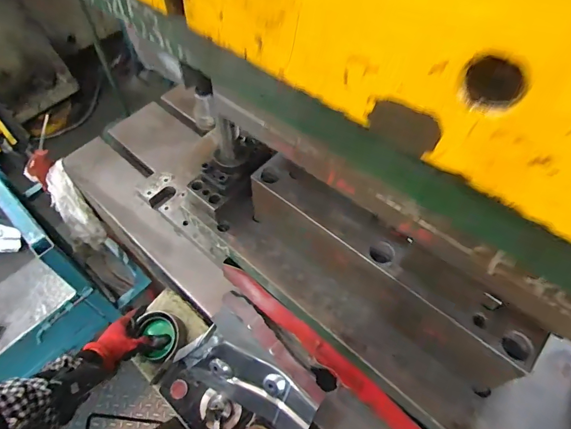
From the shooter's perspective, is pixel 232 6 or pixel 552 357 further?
pixel 552 357

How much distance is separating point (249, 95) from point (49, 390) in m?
0.411

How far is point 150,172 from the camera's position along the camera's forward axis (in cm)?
80.2

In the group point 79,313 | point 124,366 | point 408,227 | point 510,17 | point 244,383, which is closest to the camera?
point 510,17

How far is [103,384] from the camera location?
1203mm

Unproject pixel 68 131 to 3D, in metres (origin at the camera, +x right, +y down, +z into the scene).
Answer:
(-1.513, -0.574, 2.471)

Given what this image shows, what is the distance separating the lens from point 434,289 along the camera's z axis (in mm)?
436

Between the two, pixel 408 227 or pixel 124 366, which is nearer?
pixel 408 227

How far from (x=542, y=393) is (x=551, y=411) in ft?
0.065

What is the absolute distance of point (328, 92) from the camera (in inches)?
8.46

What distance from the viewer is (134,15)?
0.319 metres

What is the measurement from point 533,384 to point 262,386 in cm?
35.1

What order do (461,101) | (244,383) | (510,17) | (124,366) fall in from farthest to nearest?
(124,366)
(244,383)
(461,101)
(510,17)

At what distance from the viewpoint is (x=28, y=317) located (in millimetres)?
1040

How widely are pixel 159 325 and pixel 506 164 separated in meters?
0.627

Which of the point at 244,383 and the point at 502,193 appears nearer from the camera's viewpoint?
the point at 502,193

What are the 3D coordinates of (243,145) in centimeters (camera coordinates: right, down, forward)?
(-6.5, -10.3, 55.6)

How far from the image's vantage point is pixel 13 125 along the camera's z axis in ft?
7.403

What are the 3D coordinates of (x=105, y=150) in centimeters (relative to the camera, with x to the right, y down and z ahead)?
(-41.8, -14.8, 83.1)

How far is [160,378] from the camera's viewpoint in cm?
61.0

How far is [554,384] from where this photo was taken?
1.568 ft

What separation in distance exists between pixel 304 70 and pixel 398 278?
305mm

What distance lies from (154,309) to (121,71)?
233.4 cm
